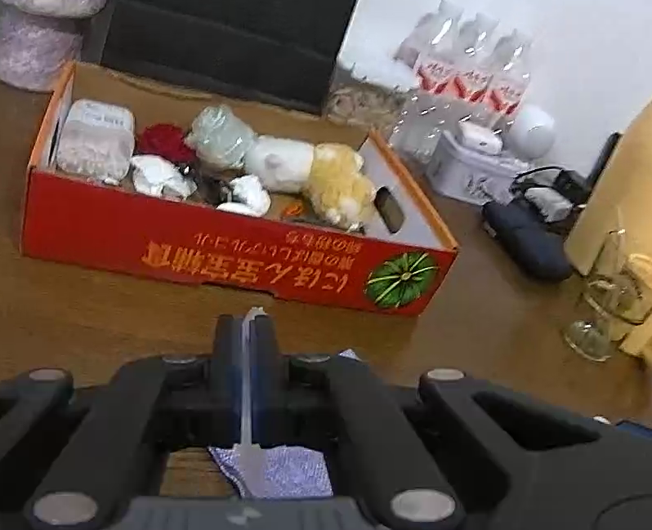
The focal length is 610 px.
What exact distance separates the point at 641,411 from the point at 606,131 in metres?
0.59

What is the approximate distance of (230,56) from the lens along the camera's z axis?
63.3cm

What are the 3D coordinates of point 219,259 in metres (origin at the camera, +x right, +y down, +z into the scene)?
(-0.075, -0.004, 0.426)

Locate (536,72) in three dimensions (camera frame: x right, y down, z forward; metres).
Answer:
(0.326, -0.280, 0.853)

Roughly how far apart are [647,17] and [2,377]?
1.00 m

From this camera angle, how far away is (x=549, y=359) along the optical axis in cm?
53.7

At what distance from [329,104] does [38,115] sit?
0.33 m

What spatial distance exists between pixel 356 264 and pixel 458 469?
37.9 cm

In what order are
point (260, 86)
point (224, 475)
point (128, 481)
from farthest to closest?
point (260, 86) > point (224, 475) > point (128, 481)

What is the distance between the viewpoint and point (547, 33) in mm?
817

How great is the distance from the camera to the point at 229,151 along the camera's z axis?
56.4 cm

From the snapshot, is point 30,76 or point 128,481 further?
point 30,76

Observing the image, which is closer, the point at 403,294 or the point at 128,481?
the point at 128,481

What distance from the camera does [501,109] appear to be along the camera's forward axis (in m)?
0.82

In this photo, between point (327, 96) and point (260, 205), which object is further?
point (327, 96)

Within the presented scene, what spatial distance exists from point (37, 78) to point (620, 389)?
690mm

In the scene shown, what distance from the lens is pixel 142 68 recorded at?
2.021 feet

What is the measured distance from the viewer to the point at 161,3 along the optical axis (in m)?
0.58

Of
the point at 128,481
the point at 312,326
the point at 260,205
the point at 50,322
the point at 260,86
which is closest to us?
the point at 128,481

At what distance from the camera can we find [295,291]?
464mm

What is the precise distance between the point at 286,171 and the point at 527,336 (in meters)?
0.28

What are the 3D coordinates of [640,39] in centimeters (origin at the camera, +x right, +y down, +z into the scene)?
(53.2, -34.6, 85.9)

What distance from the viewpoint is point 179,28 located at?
1.972ft
